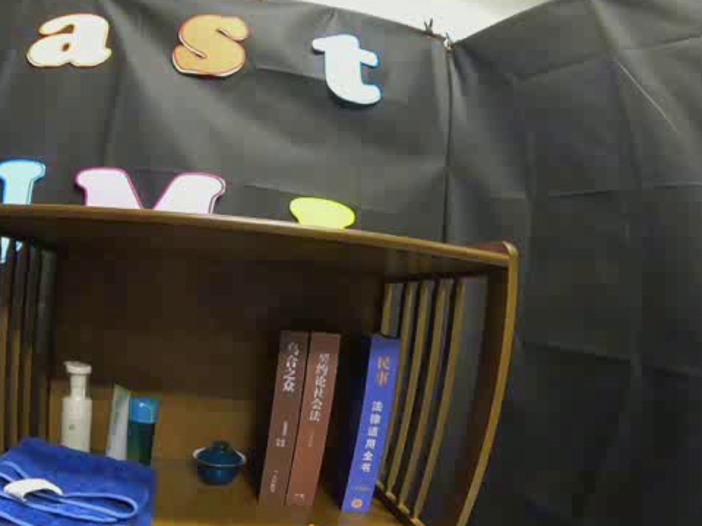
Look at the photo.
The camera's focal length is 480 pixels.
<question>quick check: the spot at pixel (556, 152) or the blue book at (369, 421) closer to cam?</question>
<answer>blue book at (369, 421)</answer>
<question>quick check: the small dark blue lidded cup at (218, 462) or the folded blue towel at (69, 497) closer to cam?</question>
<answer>folded blue towel</answer>
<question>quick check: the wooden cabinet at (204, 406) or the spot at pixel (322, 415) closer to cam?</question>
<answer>spot at pixel (322, 415)</answer>
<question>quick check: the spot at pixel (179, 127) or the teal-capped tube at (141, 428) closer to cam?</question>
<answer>teal-capped tube at (141, 428)</answer>
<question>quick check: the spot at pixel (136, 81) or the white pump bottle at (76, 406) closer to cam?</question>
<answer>white pump bottle at (76, 406)</answer>
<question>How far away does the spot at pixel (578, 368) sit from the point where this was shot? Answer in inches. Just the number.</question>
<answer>35.8</answer>
